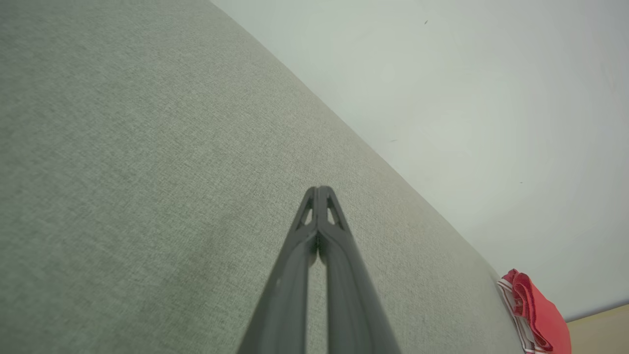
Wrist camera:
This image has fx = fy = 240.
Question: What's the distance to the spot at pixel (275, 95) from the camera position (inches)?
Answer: 11.3

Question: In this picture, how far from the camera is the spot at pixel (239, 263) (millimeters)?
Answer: 155

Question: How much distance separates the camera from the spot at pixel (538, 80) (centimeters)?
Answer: 50.7

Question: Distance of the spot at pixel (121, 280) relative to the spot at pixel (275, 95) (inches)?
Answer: 9.4

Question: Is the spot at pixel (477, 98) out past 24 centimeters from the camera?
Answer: yes

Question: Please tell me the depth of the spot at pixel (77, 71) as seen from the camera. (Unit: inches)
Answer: 5.8

